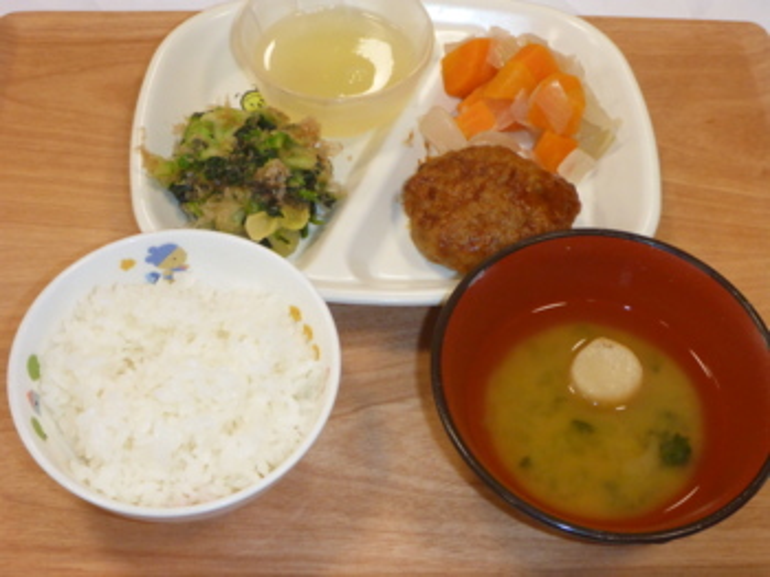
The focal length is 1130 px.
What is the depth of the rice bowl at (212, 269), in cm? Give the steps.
Opposite edges: (6, 373), (340, 373)
Actual size ≈ 12.1 cm
Size in the image = 340 − 6 = 334 px
Distance = focal length × actual size / size in the image = 1130 × 12.1 / 334 = 40.9 cm
